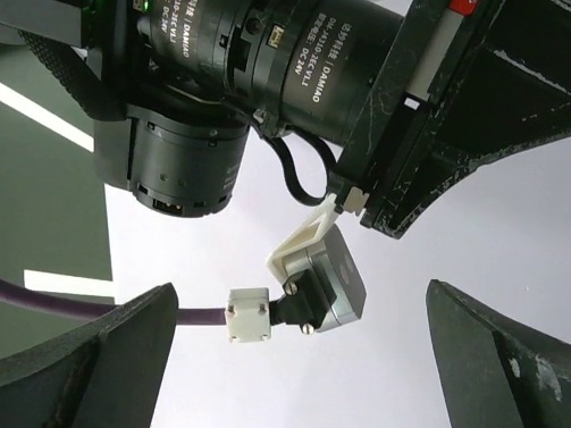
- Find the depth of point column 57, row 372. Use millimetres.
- 79 mm
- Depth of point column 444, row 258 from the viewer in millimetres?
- 735 mm
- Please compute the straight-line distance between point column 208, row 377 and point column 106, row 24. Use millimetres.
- 708 mm
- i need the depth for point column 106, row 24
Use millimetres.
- 181 mm
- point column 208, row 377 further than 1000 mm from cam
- Nope
